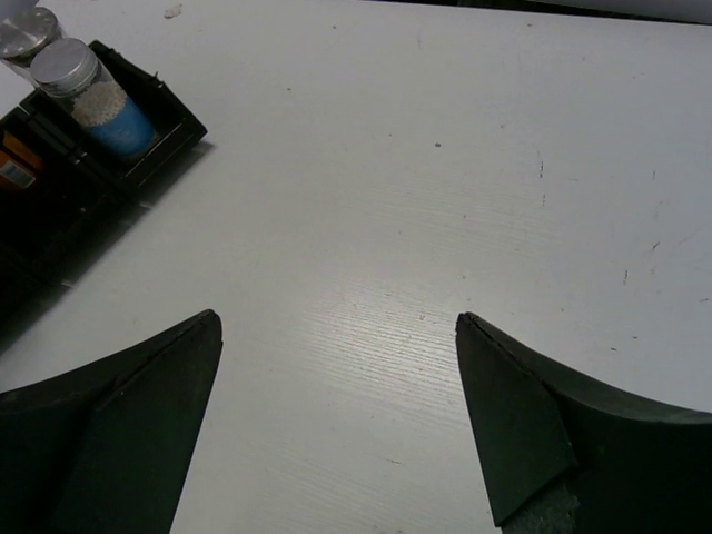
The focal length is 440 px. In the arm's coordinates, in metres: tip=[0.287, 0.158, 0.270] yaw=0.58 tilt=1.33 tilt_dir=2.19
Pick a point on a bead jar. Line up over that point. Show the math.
Bead jar: at (68, 71)
Spot straight below the gripper: (399, 415)
Gap right in the picture ≈ -0.279 m
Gap up in the picture ≈ 0.284 m
Picture right, in the arm's axes = (cos(yaw), sin(yaw)) = (cos(0.58), sin(0.58)) = (0.836, 0.548)
Picture up, in the arm's axes = (-sin(yaw), cos(yaw)) = (-0.548, 0.836)
Move = gap right × picture right + gap up × picture up = -0.279 × (0.836, 0.548) + 0.284 × (-0.548, 0.836) = (-0.389, 0.085) m
New position = tip + move = (0.287, 0.158) + (-0.389, 0.085) = (-0.102, 0.243) m
Length of the move = √((-0.389)² + 0.085²) = 0.398 m
Lined up before the move (within 0.02 m)? 0.398 ≥ 0.02, so no
